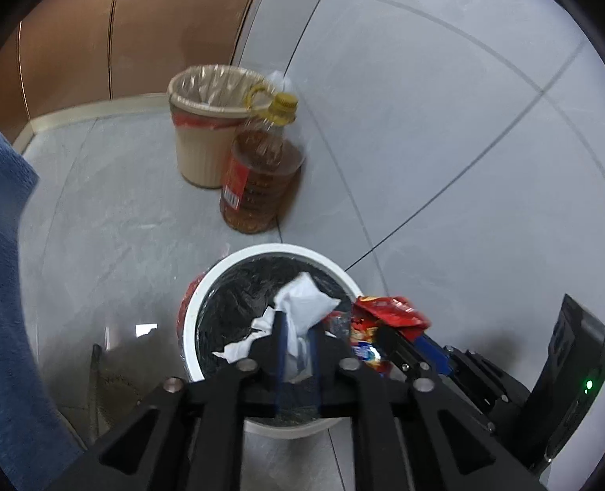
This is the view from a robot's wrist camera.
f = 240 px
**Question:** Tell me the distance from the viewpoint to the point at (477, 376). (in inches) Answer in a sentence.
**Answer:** The camera sees the point at (477, 376) at a depth of 4.6 inches.

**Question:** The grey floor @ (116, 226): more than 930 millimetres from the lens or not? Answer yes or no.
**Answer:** no

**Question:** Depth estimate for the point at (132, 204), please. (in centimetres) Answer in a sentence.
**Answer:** The camera is separated from the point at (132, 204) by 52.1 centimetres.

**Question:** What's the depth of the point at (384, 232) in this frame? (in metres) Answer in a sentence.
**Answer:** The point at (384, 232) is at a depth of 0.313 metres.

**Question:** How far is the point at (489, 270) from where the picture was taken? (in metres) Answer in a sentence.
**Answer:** The point at (489, 270) appears at a camera distance of 0.177 metres.

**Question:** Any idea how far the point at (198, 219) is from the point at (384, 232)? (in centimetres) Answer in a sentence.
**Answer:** In the real scene, the point at (198, 219) and the point at (384, 232) are separated by 46.5 centimetres, point to point.

